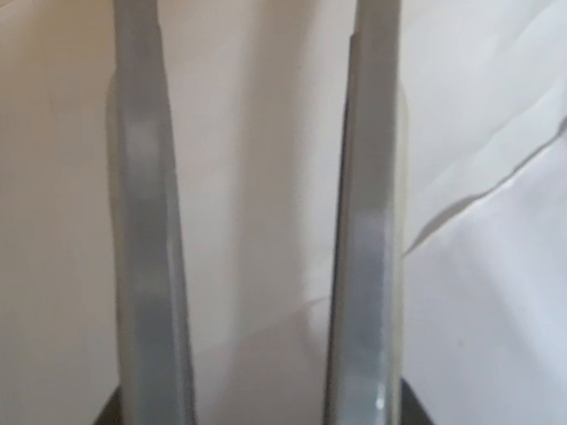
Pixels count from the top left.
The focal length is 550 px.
In this photo, does the surface at (476,265) lie less than 5.4 inches from the point the shot was taken from? (Y/N)

N.

depth of the surface at (534,347)
Measure in inches.

7.8 inches.

The surface at (564,58) — depth in inches?

7.0 inches.

If you measured straight from the surface at (512,336) to the surface at (564,58) with a ruler, what would you get in inches?

3.4 inches.

Is distance camera to the surface at (553,96) smaller than 4.3 inches? (Y/N)

N.

What distance separates the surface at (512,336) from the camera in inches?

7.9 inches.

how far the surface at (534,347) from the surface at (553,96)
Measure in inches.

3.0 inches.

